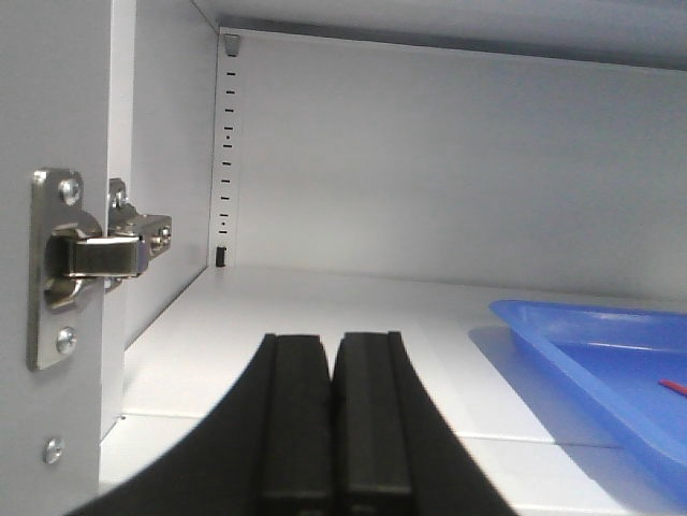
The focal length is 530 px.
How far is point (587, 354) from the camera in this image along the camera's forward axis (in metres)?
0.400

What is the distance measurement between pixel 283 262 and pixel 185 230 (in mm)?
152

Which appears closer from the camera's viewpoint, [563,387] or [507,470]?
[507,470]

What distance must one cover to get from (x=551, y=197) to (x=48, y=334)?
567 millimetres

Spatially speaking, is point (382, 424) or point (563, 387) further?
point (563, 387)

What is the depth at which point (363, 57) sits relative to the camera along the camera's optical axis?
0.580m

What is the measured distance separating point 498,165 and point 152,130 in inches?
15.46

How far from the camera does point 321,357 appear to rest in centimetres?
10.5

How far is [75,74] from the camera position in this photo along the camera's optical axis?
16.4cm

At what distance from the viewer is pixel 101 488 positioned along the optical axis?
0.696 feet

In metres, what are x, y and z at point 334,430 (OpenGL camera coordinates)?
(0.001, -0.031, -0.084)

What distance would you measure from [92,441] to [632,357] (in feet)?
1.239

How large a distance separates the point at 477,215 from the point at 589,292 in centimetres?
16.4

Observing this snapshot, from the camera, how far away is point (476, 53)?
58.3 centimetres

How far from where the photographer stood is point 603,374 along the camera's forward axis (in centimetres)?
36.1

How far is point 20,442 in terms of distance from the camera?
154mm

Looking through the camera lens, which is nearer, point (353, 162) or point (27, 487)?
point (27, 487)

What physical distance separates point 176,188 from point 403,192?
10.48 inches

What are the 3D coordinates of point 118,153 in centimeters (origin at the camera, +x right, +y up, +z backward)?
(-9.4, 3.6, -23.4)

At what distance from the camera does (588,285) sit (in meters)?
0.623

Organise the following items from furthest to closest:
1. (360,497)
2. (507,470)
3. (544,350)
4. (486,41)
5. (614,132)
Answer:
1. (614,132)
2. (486,41)
3. (544,350)
4. (507,470)
5. (360,497)

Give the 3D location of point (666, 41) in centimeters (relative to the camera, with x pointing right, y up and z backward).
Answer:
(31.5, 18.1, -49.6)

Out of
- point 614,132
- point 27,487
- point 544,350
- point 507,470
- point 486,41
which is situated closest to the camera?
point 27,487
